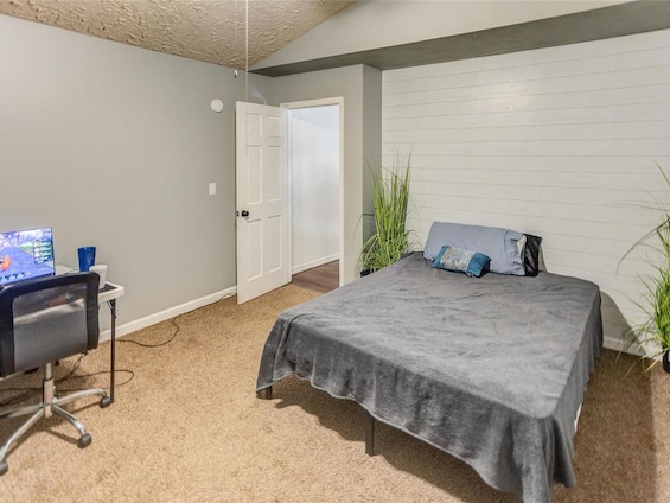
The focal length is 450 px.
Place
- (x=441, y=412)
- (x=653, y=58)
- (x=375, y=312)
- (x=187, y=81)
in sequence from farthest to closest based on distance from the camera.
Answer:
(x=187, y=81) → (x=653, y=58) → (x=375, y=312) → (x=441, y=412)

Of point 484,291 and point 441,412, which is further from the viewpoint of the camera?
point 484,291

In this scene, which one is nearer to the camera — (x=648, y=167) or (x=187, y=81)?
(x=648, y=167)

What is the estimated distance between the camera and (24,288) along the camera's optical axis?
81.7 inches

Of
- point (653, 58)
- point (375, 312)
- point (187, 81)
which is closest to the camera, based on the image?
point (375, 312)

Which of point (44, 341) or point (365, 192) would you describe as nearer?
point (44, 341)

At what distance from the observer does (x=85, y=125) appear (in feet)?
10.8

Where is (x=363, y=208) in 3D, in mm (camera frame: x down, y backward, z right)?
(-430, -4478, 281)

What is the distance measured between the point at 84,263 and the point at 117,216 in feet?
2.18

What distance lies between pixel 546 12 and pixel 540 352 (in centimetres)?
215

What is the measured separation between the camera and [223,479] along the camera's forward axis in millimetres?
2071

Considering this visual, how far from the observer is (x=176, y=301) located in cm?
415

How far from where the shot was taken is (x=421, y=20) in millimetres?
3396

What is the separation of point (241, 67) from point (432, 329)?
3.34 meters

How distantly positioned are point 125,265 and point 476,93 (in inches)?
130

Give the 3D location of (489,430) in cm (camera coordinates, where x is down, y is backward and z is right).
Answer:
(71, -181, 61)

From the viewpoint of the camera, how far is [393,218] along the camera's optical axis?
430cm

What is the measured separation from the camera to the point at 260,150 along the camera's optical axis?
4566 mm

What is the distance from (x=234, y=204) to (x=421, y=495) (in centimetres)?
336

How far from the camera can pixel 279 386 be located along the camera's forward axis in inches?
115

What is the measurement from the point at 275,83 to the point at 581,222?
3309 mm

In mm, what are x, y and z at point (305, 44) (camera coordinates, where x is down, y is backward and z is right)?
(-1883, -4097, -271)

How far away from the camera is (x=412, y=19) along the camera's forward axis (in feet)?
11.3
